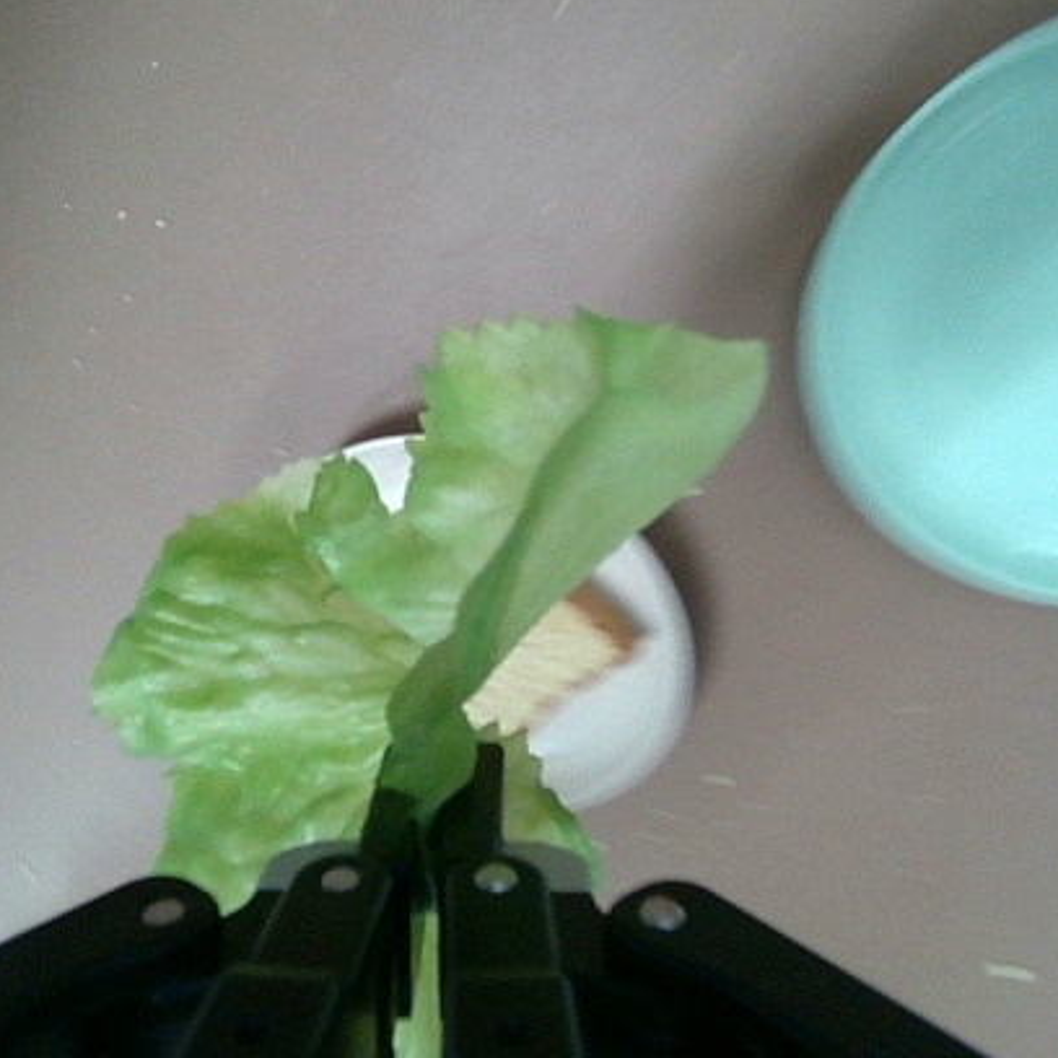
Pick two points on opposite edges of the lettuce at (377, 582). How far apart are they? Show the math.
Physical span ≈ 11.6 cm
Opposite edges: (158, 859), (590, 314)
Span in pixels = √((590 − 158)² + (859 − 314)²) = 695 px
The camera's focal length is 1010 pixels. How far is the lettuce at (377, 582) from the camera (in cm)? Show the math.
Distance from the camera = focal length × physical span ÷ span in pixels = 1010 × 11.6 ÷ 695 = 16.9 cm
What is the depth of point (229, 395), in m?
0.46
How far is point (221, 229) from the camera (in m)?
0.42
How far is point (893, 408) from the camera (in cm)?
35.9
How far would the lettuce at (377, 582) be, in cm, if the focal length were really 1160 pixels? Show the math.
Distance from the camera = focal length × physical span ÷ span in pixels = 1160 × 11.6 ÷ 695 = 19.4 cm
